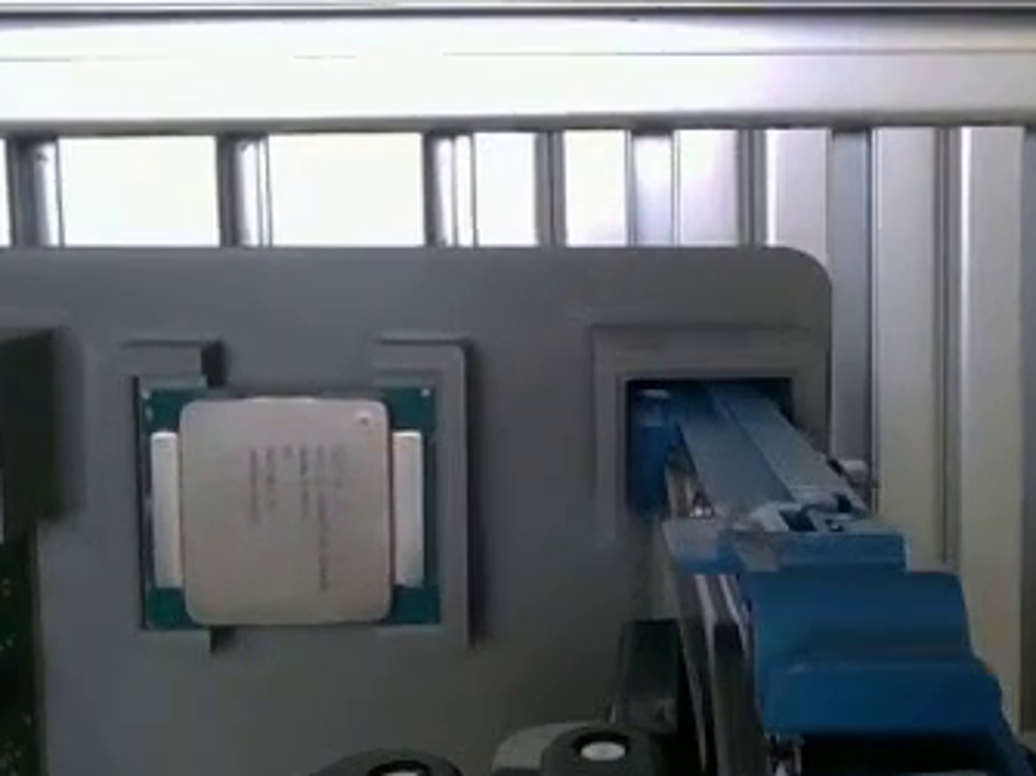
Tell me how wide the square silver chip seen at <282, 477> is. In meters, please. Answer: 0.039 m
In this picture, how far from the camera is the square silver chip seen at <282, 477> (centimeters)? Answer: It's 22.4 cm away.
